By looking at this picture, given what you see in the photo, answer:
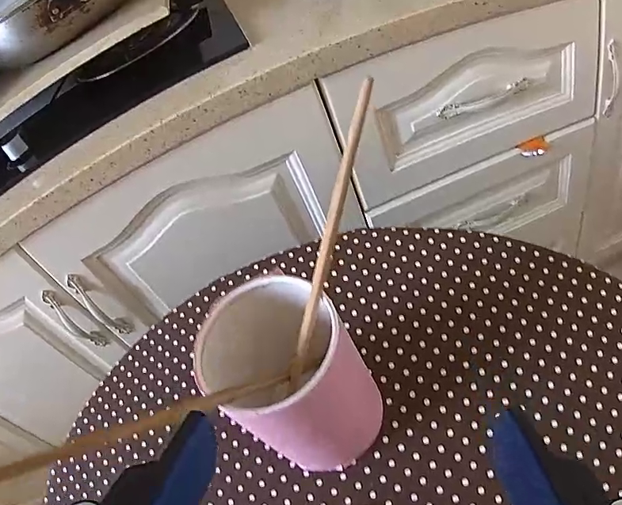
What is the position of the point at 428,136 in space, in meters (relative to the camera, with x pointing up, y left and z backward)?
(0.151, -0.148, -0.604)

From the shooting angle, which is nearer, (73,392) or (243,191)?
(243,191)

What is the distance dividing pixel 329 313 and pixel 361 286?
0.14 metres

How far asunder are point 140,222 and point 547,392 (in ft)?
1.57

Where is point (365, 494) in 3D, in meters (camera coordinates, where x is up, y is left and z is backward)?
(-0.151, -0.032, -0.278)

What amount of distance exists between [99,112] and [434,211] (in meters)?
0.48

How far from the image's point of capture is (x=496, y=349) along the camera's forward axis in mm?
311

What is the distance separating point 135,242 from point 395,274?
35.5 cm

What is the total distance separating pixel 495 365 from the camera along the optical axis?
0.996ft

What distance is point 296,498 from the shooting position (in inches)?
11.41

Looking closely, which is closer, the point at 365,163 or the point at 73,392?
the point at 365,163

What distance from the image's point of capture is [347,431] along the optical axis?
26.8 cm

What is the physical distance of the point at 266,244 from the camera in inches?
25.89

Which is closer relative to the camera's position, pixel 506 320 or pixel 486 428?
pixel 486 428

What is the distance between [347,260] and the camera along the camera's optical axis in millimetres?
401

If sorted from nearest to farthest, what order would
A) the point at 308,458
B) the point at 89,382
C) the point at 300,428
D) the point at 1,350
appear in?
the point at 300,428, the point at 308,458, the point at 1,350, the point at 89,382

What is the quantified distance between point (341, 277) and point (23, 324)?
1.640ft

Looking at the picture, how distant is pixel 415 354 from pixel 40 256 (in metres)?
0.47

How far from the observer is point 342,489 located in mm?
285

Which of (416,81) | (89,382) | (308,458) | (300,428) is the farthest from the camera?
(89,382)

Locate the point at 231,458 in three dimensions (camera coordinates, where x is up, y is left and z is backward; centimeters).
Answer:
(-14.5, 5.8, -32.2)

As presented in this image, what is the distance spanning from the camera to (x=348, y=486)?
0.934ft

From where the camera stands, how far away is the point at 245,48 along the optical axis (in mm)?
526
